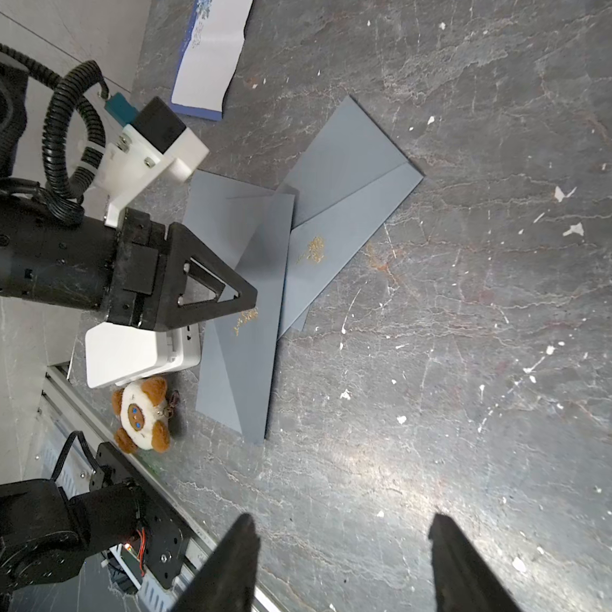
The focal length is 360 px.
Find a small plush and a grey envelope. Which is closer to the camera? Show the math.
Small plush: at (139, 402), depth ≈ 39.5 cm
Grey envelope: at (351, 157), depth ≈ 31.4 cm
Compare the depths: 31.4 < 39.5
Answer: grey envelope
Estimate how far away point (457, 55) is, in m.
0.275
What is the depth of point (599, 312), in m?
0.220
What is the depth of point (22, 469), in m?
0.613
